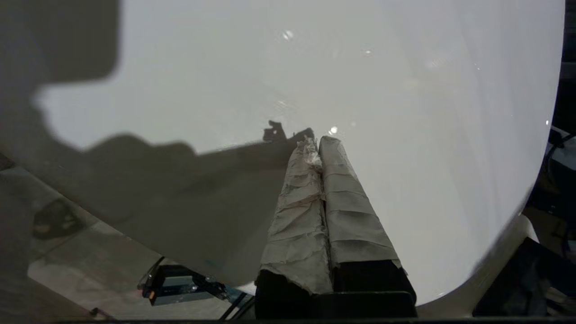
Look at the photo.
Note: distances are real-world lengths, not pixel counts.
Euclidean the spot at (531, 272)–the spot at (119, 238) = 29.3 in
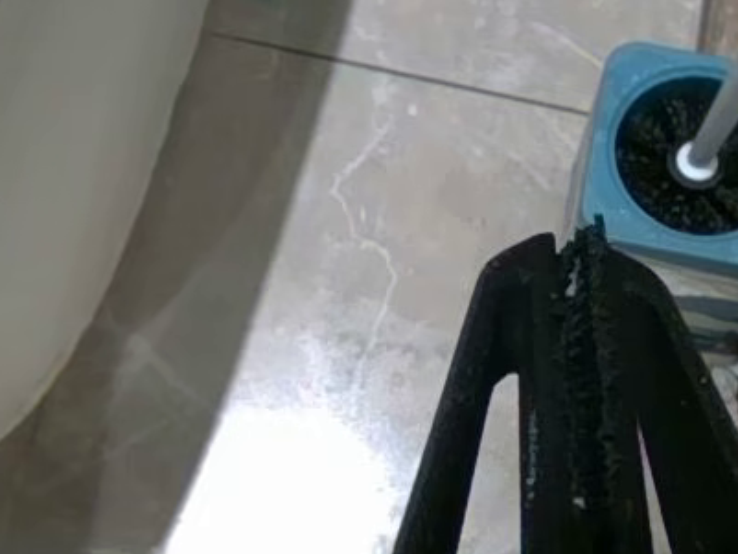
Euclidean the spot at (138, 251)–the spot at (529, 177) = 8.8 in
